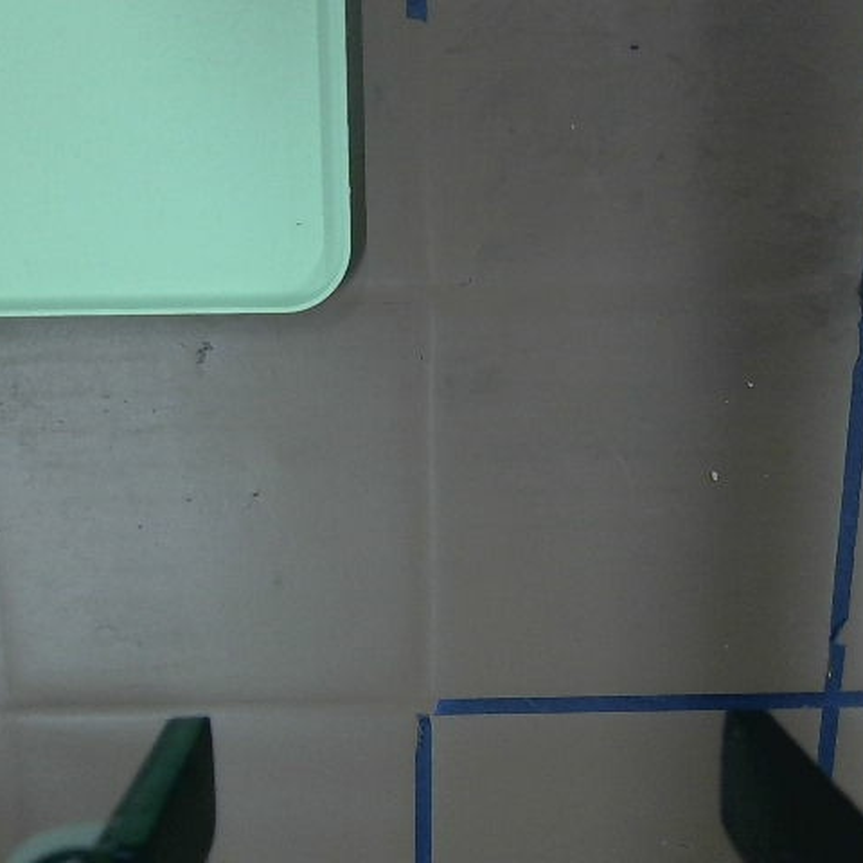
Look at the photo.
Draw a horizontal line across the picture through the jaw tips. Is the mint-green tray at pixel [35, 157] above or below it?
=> Above
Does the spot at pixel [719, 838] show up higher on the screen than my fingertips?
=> No
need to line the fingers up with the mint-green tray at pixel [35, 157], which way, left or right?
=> Left
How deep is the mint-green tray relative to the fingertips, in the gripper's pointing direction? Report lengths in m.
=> 0.279 m
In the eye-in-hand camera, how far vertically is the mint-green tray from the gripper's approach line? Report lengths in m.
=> 0.173 m up
